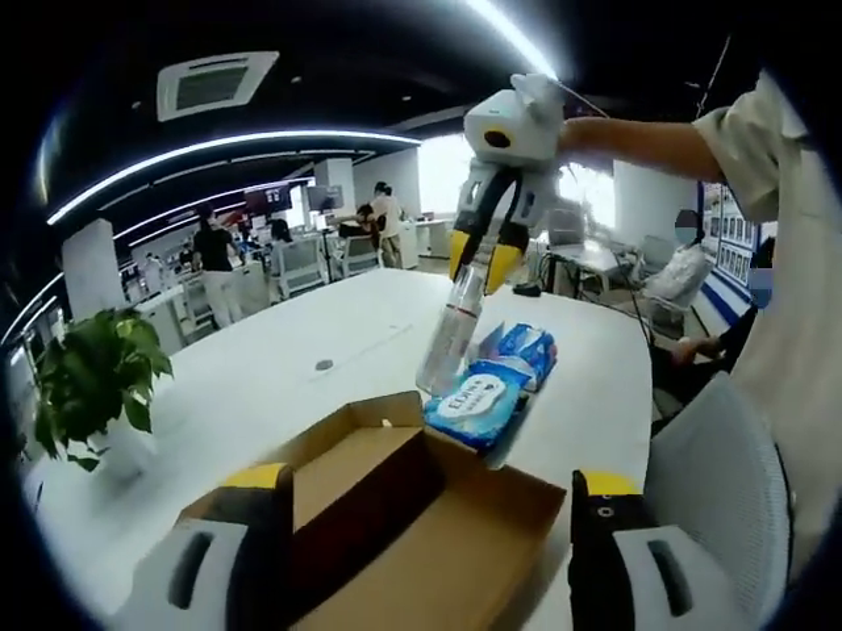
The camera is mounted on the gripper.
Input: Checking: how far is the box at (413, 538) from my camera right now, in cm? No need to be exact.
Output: ~24 cm
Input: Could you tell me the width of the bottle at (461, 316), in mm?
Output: ~30 mm
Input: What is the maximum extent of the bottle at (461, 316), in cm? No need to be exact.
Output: ~12 cm
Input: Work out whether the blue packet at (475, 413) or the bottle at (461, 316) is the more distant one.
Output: The blue packet
